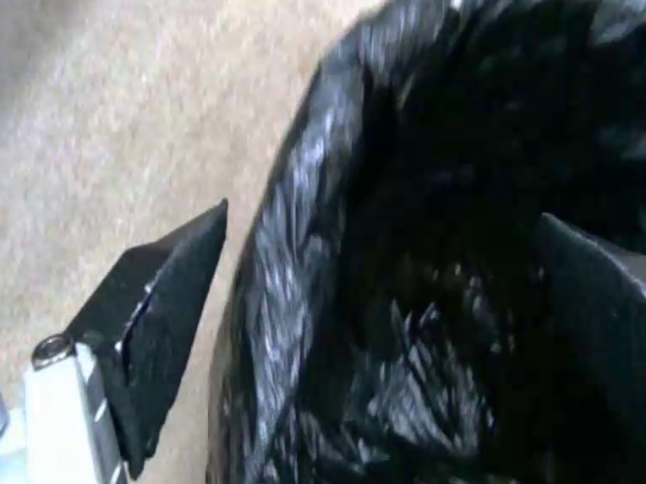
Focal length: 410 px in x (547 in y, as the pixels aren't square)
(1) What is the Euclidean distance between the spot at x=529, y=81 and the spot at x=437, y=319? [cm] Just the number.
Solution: 20.3
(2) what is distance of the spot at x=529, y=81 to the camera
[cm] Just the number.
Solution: 18.9
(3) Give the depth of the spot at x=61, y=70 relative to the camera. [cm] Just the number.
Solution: 37.7
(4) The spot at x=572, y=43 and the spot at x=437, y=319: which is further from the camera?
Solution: spot at x=437, y=319
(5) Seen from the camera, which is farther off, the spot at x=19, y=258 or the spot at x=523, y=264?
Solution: spot at x=19, y=258
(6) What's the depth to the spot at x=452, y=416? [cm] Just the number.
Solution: 35.3
